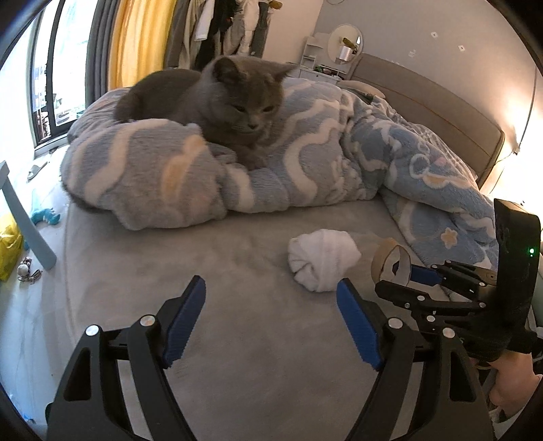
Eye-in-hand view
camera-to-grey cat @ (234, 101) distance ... 0.197 m
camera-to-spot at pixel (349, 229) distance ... 0.291 m
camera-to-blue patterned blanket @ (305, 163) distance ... 0.245 m
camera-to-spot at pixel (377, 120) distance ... 0.335 m
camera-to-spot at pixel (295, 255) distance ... 0.182 m
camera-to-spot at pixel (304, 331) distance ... 0.157 m
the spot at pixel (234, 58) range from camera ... 0.170 m
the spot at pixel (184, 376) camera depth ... 0.108 m
